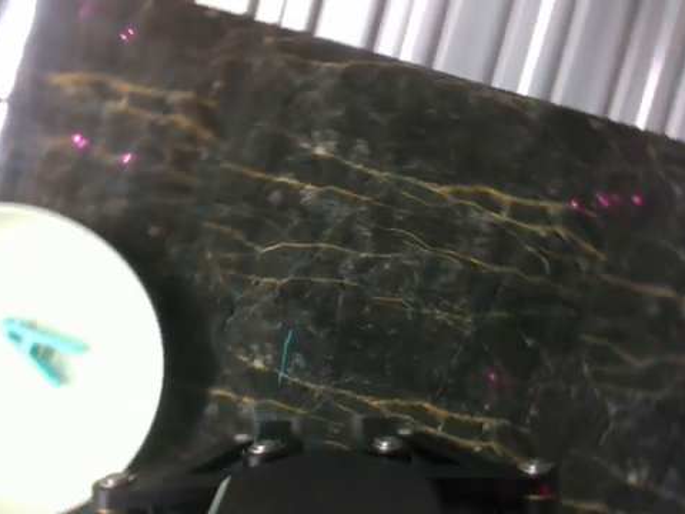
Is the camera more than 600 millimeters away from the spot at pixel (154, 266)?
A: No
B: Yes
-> A
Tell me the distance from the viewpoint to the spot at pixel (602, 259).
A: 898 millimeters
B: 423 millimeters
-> B
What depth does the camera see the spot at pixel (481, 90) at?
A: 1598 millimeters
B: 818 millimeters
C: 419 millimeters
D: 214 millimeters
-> C
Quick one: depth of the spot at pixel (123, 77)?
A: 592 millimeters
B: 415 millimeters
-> B
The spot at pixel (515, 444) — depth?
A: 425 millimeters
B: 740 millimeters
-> A
